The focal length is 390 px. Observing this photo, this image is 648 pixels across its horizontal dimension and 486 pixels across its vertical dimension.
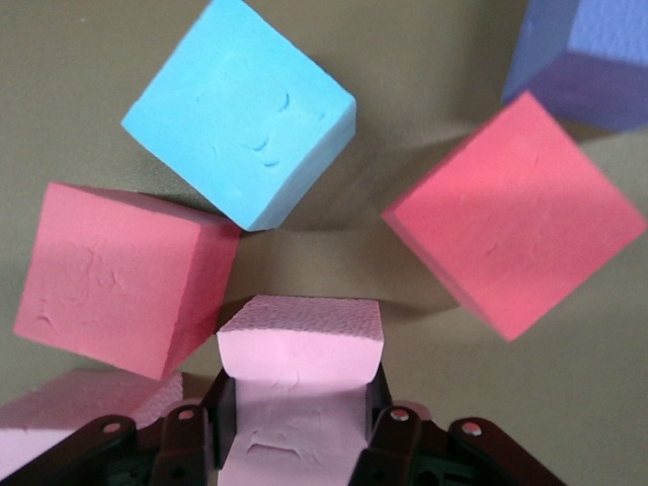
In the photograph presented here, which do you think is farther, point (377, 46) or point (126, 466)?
point (377, 46)

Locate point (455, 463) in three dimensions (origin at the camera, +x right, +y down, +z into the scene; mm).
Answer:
(34, 57, 102)

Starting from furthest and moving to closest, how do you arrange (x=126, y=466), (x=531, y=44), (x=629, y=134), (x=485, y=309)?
(x=629, y=134), (x=531, y=44), (x=485, y=309), (x=126, y=466)

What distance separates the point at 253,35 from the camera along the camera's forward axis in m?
0.132

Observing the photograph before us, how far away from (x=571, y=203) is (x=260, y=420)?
0.130 metres

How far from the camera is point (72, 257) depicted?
0.141 meters

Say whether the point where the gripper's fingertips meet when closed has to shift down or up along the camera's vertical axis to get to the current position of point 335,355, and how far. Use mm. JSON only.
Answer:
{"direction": "up", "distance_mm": 25}

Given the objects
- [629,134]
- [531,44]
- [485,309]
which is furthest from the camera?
[629,134]

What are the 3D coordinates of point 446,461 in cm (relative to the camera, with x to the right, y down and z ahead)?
(3.2, 5.7, 10.3)

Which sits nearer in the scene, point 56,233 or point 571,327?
point 56,233

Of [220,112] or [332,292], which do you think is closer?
[220,112]

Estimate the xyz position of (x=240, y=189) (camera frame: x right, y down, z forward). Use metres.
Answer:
(-0.030, -0.020, 0.136)

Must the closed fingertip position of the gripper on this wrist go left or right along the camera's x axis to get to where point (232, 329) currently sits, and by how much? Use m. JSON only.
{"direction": "left", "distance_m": 0.023}

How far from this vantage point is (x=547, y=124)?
0.128 m

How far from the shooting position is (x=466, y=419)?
11.0 centimetres

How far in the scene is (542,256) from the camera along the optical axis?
13.1cm

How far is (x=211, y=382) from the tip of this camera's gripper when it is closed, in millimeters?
65

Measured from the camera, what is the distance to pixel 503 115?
0.423 ft

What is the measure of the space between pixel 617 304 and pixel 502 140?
0.394 ft

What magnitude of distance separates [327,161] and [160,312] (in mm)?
95

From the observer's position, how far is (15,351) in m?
0.211

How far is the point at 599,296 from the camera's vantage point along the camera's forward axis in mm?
189

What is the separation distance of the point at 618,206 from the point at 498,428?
0.272 feet

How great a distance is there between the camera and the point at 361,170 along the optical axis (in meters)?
0.192

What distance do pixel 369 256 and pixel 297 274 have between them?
0.121 feet

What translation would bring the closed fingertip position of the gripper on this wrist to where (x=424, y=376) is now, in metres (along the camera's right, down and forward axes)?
(0.059, 0.003, 0.033)
